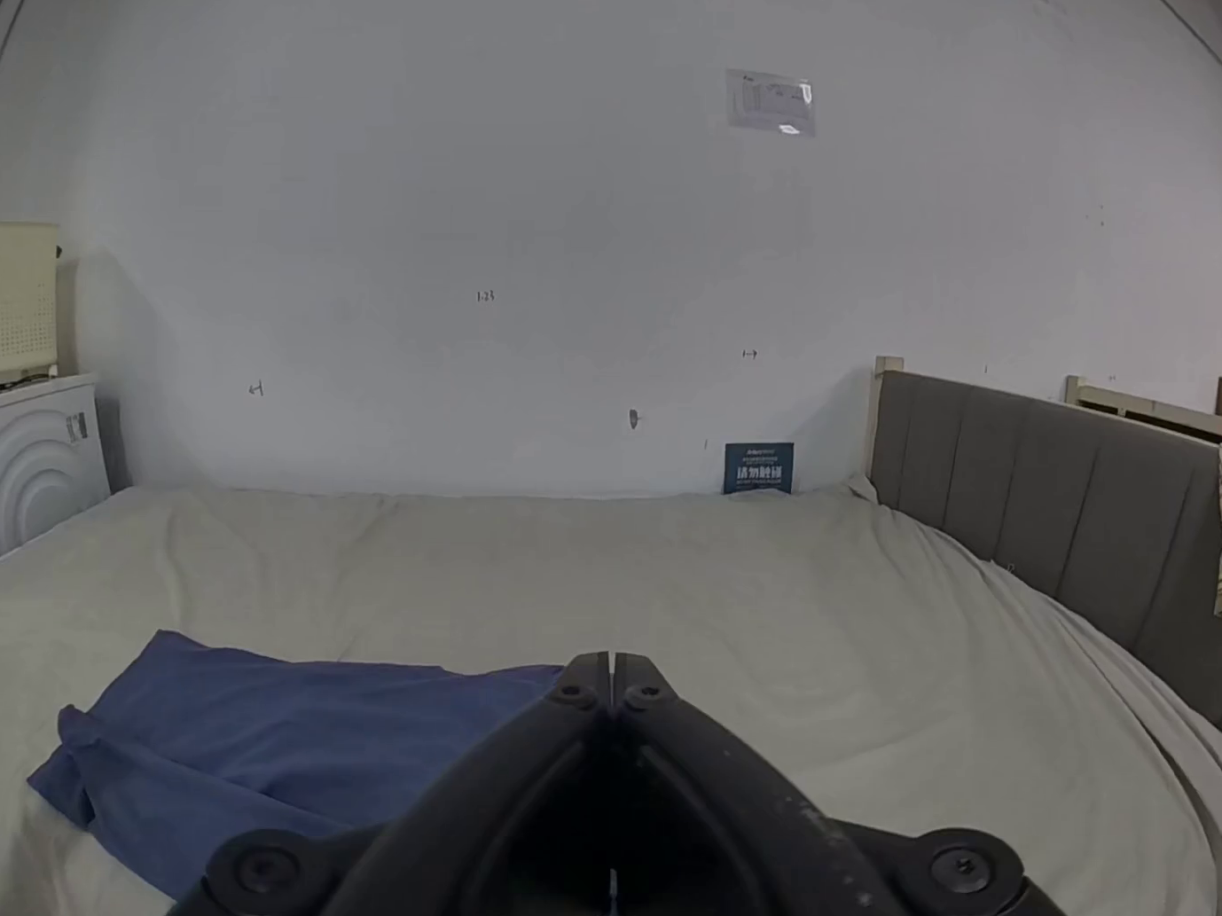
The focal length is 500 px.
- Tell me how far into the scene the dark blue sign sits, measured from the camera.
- ~47 inches.
